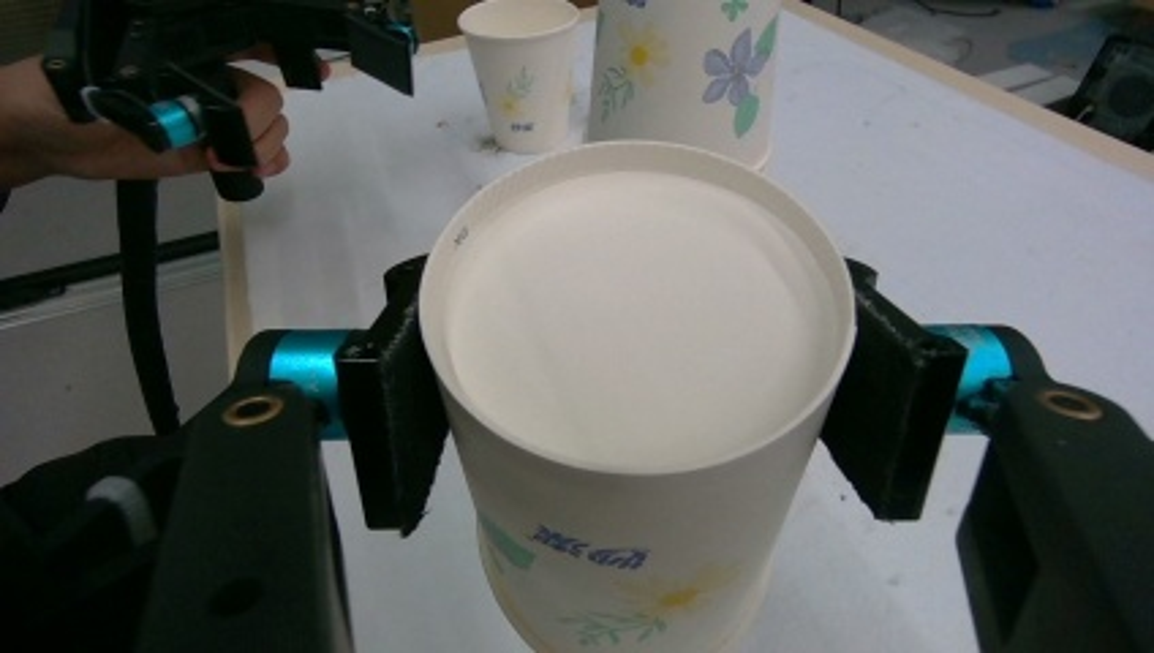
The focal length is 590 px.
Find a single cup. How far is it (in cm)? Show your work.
Location: (521, 69)
Endpoints: (477, 77), (572, 77)
Span in pixels = 572 - 477 = 95 px
Actual span ≈ 6.0 cm
Depth = focal length × actual span / span in pixels = 590 × 6.0 / 95 = 37.3 cm
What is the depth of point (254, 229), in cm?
35.7
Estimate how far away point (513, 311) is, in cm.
8.9
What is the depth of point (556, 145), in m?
0.404
